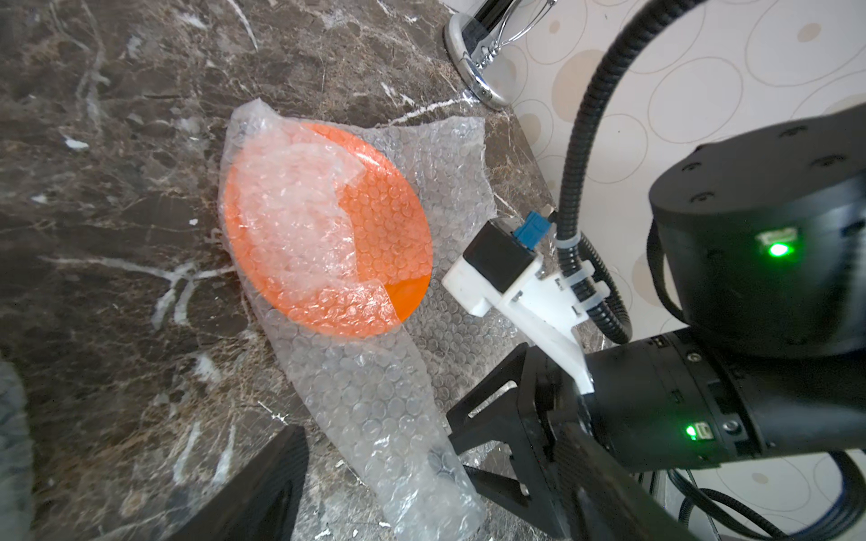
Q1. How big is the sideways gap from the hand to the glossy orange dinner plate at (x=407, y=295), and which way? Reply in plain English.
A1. The left/right displacement of the glossy orange dinner plate at (x=407, y=295) relative to the tool tip is 1.7 cm left.

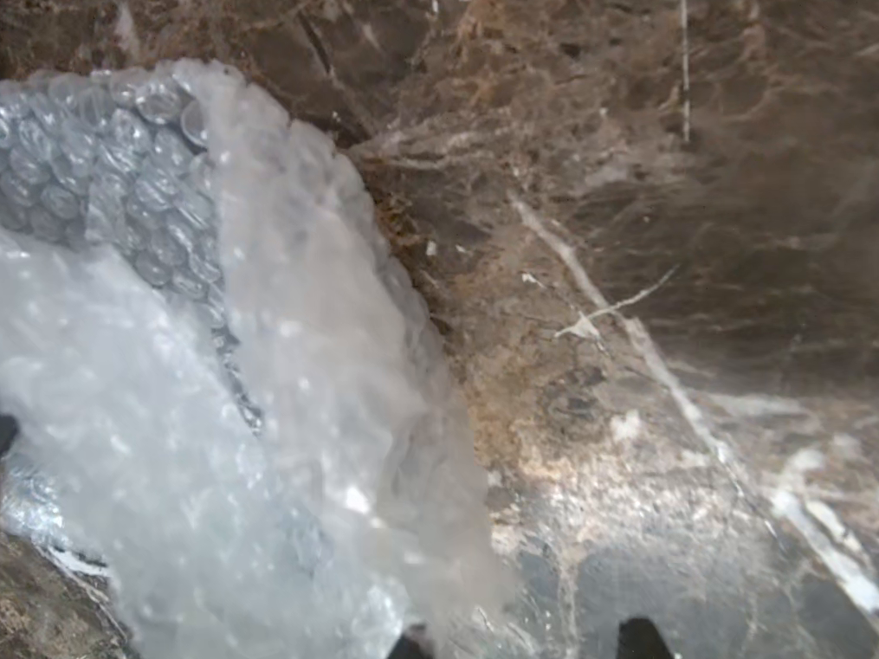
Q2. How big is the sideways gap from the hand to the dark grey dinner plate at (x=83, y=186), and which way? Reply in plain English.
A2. The left/right displacement of the dark grey dinner plate at (x=83, y=186) relative to the tool tip is 10.7 cm left.

